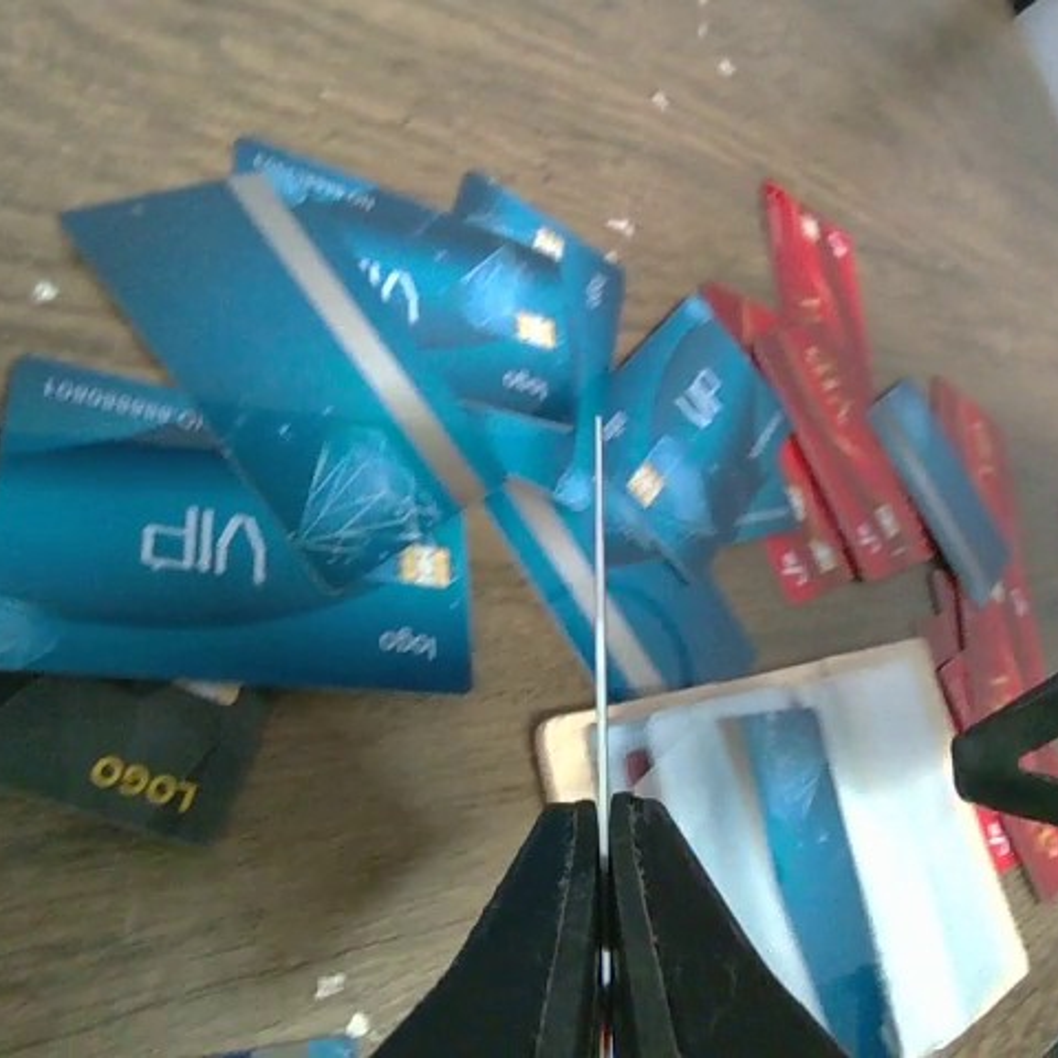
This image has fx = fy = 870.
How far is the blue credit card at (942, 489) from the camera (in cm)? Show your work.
Actual size ≈ 8.8 cm
Endpoints: (886, 390), (997, 586)
Size in pixels = √((997 − 886)² + (586 − 390)²) = 225 px
Depth = focal length × actual size ÷ size in pixels = 870 × 8.8 ÷ 225 = 34.0 cm
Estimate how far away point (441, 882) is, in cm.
16.0
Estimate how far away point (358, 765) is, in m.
0.157
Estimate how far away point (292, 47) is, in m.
0.206
